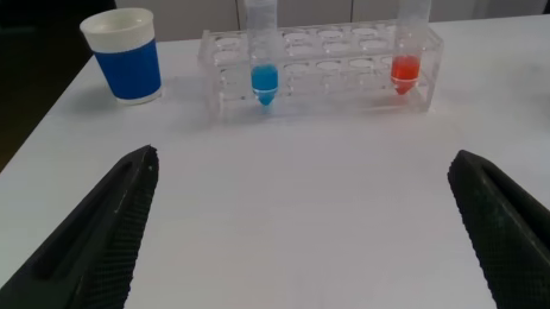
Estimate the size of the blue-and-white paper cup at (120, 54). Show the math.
Physical span: about 10.6 cm
Opposite edges: (115, 10), (126, 102)
Span in pixels = sqrt((126 - 115)^2 + (102 - 10)^2) = 93 px
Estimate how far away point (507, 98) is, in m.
0.419
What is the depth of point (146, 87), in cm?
45.0
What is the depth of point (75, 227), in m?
0.083
